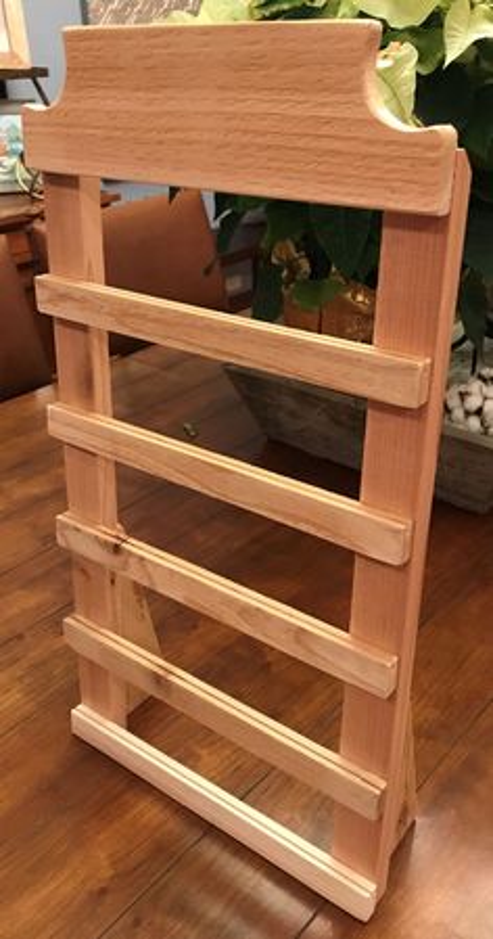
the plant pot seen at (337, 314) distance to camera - 1502mm
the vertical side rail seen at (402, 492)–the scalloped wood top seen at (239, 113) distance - 269mm
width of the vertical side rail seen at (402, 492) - 42mm
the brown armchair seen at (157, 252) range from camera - 2327mm
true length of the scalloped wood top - 277mm
